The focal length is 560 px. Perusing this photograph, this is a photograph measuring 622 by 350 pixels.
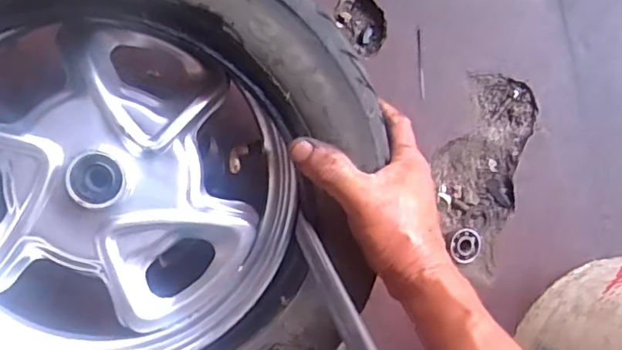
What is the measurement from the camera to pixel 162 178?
0.389 meters

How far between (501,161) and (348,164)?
0.235 m

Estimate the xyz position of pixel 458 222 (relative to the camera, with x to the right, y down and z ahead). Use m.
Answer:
(0.137, 0.044, 0.523)

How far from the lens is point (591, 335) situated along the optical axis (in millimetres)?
440

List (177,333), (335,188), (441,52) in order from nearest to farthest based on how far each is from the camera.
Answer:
(335,188), (177,333), (441,52)

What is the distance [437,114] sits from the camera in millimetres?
511

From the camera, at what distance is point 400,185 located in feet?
1.192

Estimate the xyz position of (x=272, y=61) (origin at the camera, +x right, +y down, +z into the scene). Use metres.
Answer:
(-0.024, -0.072, 0.356)

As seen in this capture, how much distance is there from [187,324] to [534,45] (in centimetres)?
39.9

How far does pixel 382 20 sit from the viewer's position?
0.503 metres

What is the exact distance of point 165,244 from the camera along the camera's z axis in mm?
399

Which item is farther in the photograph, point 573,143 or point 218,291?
point 573,143

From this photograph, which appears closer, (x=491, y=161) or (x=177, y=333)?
(x=177, y=333)

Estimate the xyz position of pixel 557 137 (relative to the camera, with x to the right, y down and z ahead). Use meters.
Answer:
(0.238, -0.036, 0.541)

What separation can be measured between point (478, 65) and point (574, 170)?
14.4 centimetres

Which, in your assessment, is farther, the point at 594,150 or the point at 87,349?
the point at 594,150

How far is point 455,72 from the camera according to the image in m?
0.516

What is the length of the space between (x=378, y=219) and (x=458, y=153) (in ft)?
0.693

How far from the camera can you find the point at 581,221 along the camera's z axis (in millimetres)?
550

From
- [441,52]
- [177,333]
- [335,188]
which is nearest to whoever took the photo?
[335,188]

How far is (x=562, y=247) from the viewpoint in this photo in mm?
543

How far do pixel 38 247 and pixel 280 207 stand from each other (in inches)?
6.54

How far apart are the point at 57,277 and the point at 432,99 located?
1.149 feet
